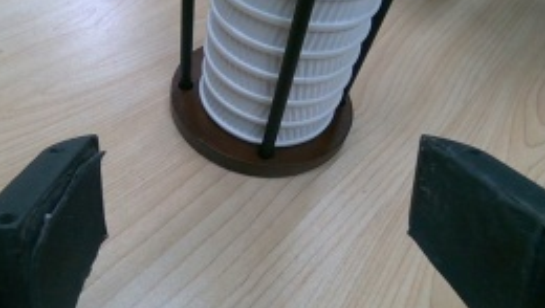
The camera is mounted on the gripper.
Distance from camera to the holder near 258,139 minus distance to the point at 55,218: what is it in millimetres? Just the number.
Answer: 170
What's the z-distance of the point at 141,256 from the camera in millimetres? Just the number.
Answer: 201
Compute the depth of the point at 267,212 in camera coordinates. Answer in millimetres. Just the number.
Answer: 231
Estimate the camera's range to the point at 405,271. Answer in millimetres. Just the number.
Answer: 227
